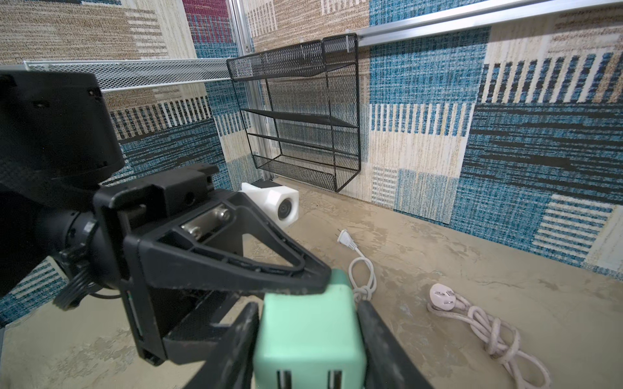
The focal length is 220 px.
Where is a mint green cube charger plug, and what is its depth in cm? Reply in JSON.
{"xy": [310, 351], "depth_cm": 7.4}
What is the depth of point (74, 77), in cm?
12.4
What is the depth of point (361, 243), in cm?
48.3
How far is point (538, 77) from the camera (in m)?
0.347
